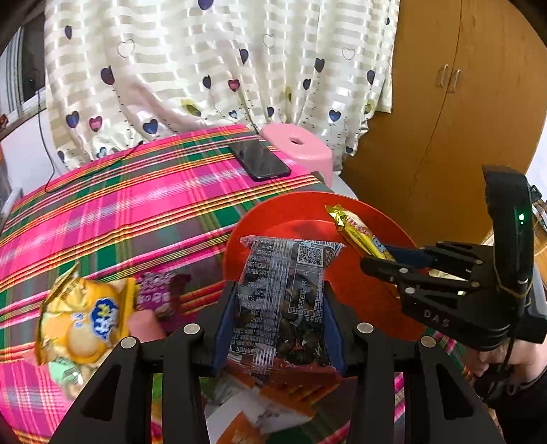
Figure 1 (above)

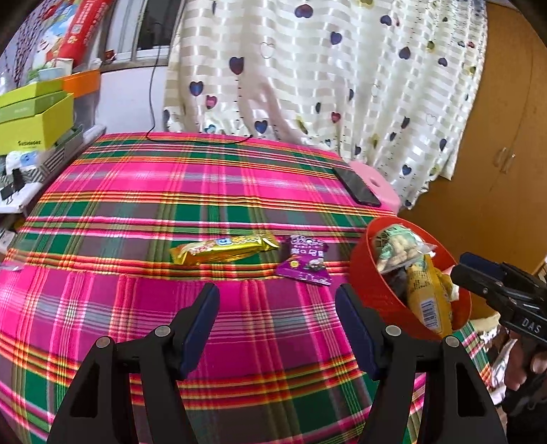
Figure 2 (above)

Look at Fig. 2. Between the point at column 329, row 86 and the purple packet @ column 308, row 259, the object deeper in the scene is the point at column 329, row 86.
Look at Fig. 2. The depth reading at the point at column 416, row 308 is 17.8 cm.
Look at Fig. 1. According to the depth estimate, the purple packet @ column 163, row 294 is 17.1 cm from the camera.
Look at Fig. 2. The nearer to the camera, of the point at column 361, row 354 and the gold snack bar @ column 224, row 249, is the point at column 361, row 354.
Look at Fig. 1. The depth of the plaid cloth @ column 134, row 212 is 29.3 cm.
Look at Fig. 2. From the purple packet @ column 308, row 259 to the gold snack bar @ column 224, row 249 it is 9.5 cm.
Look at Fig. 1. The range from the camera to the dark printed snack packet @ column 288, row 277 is 10.8 cm.
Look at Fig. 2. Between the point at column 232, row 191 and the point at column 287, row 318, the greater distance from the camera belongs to the point at column 232, row 191.
